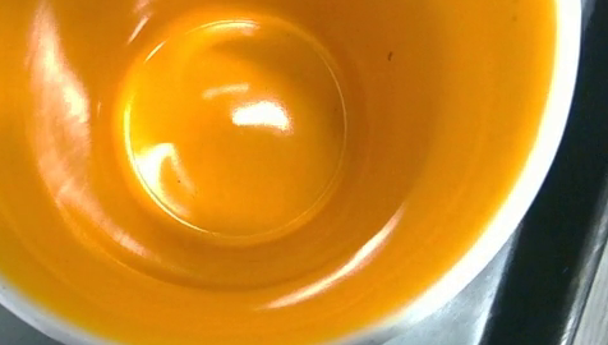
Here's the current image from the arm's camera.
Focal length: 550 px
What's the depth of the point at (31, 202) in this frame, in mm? 84 mm or so.
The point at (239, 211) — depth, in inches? About 5 in.
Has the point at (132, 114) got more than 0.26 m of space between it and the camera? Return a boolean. false
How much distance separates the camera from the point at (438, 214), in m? 0.08 m.
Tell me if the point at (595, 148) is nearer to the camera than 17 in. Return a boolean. true
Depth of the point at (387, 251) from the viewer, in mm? It's 85 mm away.
